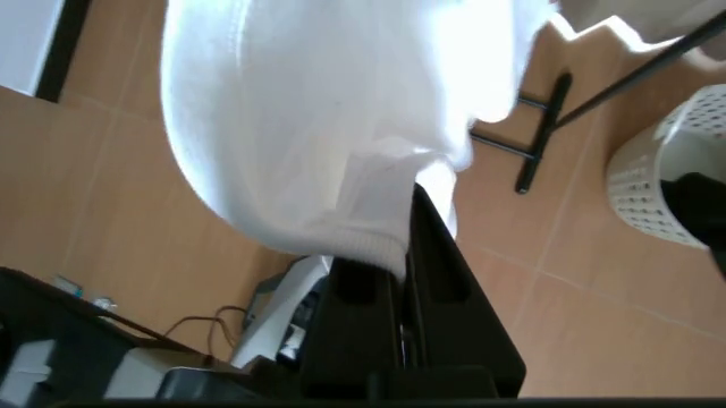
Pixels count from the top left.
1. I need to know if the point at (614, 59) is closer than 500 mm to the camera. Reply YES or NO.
NO
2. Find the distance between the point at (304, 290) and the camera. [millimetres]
That's 1016 mm.
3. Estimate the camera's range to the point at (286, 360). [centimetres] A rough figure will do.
104 cm from the camera.
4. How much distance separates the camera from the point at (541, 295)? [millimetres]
The point at (541, 295) sits about 1179 mm away.
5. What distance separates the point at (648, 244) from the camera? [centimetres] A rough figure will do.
About 113 cm.
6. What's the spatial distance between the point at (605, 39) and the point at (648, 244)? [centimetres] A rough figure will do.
Estimated: 66 cm.
